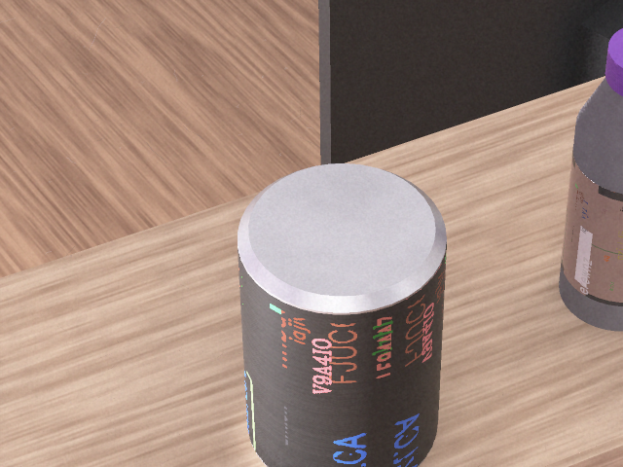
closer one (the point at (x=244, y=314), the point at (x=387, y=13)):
The point at (x=244, y=314).
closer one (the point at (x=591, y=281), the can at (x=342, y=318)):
The can at (x=342, y=318).
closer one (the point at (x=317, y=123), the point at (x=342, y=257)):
The point at (x=342, y=257).
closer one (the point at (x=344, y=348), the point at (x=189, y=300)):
The point at (x=344, y=348).
